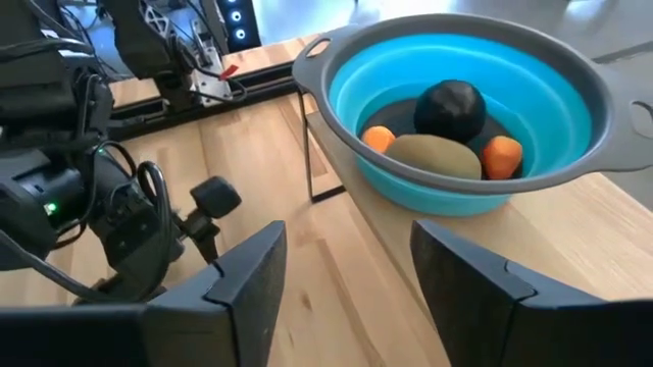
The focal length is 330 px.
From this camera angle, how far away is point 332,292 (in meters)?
0.37

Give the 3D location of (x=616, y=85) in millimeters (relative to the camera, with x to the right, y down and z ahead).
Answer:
(194, -64, 218)

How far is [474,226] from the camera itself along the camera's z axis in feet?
0.82

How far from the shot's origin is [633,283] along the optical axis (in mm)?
218

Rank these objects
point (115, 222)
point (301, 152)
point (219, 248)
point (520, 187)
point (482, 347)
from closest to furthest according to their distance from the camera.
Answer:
point (482, 347) < point (520, 187) < point (115, 222) < point (219, 248) < point (301, 152)

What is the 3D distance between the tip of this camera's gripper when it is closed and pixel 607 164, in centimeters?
15.9

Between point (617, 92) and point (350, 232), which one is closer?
point (617, 92)

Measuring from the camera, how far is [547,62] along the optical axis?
261mm

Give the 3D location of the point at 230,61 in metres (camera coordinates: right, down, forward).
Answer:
(-0.191, -0.245, 0.676)

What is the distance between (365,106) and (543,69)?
0.474 ft

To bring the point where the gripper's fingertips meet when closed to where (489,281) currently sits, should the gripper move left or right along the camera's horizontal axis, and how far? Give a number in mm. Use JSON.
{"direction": "right", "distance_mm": 22}

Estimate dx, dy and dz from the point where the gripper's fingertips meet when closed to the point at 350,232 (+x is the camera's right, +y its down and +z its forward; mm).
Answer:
(23, 46, 312)

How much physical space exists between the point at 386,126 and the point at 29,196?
0.27 m

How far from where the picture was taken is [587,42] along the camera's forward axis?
214.6 centimetres

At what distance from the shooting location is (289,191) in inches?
18.43

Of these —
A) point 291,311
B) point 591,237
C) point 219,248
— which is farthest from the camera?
point 219,248

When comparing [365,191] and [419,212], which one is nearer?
[419,212]

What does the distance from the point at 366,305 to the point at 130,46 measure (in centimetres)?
45.1

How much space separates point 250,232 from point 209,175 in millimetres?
125

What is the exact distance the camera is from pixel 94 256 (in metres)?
0.42

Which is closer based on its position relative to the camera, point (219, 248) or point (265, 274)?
point (265, 274)

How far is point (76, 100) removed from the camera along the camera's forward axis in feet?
0.85

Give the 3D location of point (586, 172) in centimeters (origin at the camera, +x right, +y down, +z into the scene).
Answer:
(13.9, -0.5, 17.5)

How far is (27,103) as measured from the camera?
25.0 cm

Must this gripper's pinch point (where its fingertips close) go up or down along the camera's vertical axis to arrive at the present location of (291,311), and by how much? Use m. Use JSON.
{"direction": "down", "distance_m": 0.123}

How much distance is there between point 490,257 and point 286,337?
1.036 ft

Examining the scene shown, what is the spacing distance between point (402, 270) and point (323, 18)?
2.72 m
